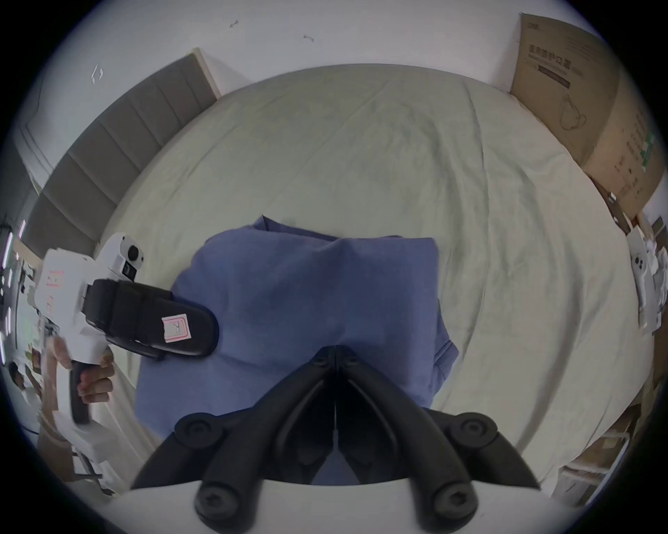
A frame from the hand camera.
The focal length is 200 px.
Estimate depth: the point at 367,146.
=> Roughly 22.5 centimeters
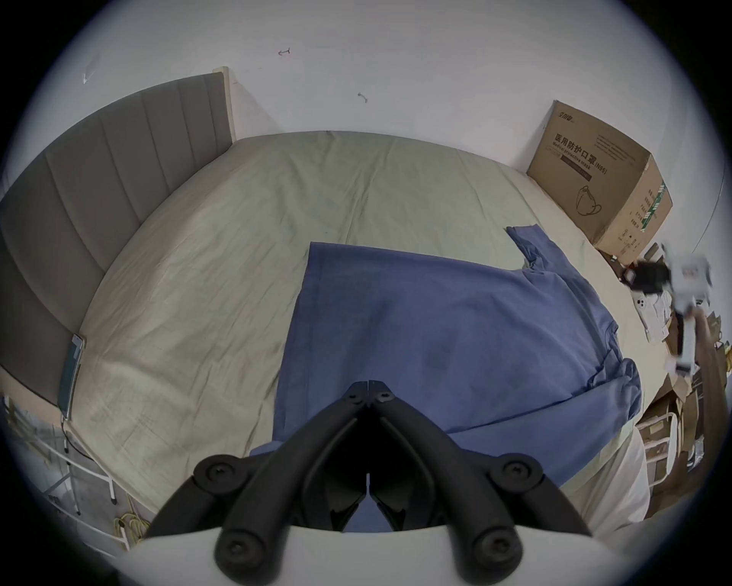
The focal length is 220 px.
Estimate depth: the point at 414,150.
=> Roughly 66.7 centimeters
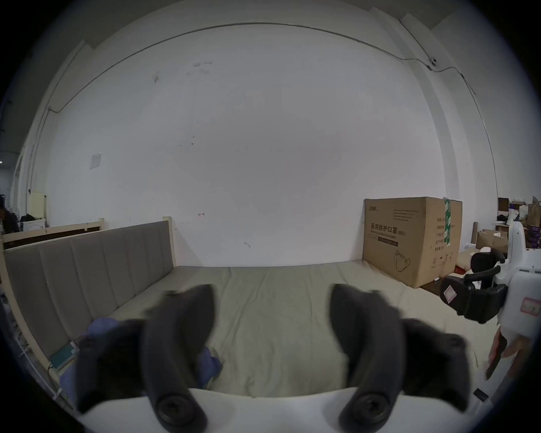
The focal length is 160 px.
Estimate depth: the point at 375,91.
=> Roughly 109.7 centimeters
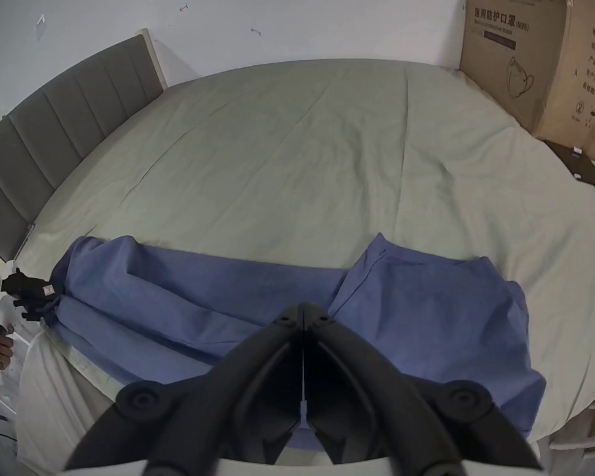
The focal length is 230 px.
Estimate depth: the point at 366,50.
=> Roughly 72.8 centimeters
